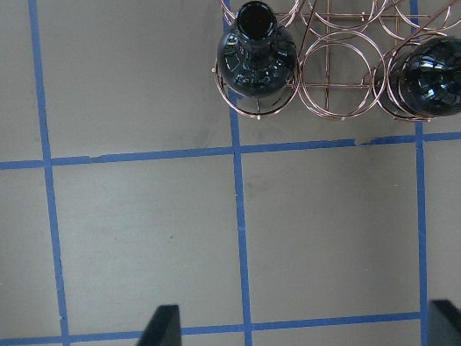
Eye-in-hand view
Moving straight along its axis, the tool tip reaches the level of the round lip at pixel x=256, y=21 after 4.6 inches.
Moving straight along its axis, the tool tip reaches the level of the bottle at pixel x=256, y=61 after 7.1 inches.
To reach the round lip at pixel x=256, y=21, the hand has to go left.
For the fingers to line up with the bottle at pixel x=256, y=61, the hand should shift 1.0 inches to the left.
